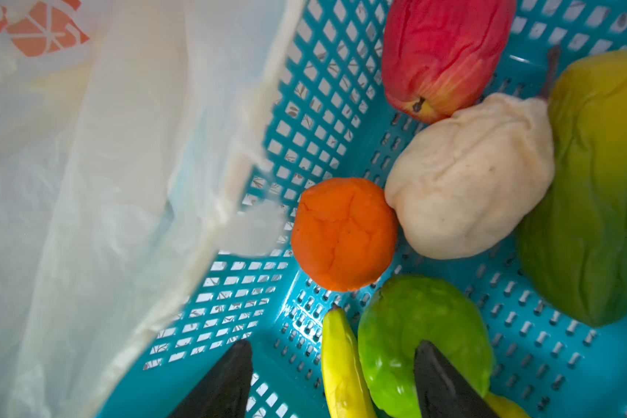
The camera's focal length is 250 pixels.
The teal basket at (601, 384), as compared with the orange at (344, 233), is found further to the right in the image.
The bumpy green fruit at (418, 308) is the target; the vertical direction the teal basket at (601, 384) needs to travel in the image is up.
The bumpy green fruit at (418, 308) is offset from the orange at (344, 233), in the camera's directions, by 1.4 inches right, 1.3 inches down and 0.9 inches back.
